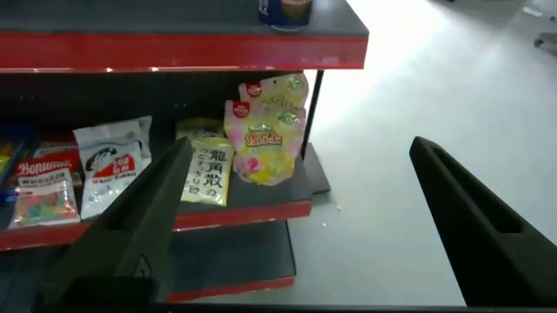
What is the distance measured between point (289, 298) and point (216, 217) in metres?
0.59

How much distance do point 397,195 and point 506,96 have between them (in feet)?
4.84

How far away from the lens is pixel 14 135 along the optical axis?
700 mm

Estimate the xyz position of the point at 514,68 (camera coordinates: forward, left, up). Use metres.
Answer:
(2.399, -2.014, 0.758)

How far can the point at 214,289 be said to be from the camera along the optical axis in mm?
964

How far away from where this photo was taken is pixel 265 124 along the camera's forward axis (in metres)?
0.62

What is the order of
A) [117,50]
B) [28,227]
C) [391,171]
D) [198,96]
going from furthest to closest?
[391,171], [198,96], [28,227], [117,50]

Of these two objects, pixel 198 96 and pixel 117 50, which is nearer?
pixel 117 50

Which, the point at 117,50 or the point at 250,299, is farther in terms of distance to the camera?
the point at 250,299

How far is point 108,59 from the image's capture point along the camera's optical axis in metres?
0.32

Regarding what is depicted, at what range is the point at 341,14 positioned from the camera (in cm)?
38.4

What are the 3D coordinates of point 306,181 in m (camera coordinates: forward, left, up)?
(0.747, -0.078, -0.063)

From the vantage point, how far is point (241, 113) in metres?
0.61

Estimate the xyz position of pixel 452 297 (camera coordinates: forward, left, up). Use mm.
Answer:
(1152, -714, -570)

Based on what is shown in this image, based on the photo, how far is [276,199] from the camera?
0.70m

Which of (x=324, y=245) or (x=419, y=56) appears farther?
(x=419, y=56)

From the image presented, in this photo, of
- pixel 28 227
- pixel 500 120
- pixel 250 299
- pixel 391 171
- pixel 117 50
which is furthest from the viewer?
pixel 500 120

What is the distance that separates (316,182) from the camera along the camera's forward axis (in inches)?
55.83

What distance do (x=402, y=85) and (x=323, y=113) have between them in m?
0.73

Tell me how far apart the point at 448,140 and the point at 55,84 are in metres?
1.93

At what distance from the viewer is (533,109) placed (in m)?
2.08

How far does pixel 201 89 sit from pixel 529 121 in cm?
231.0

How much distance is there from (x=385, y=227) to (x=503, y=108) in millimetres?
1504
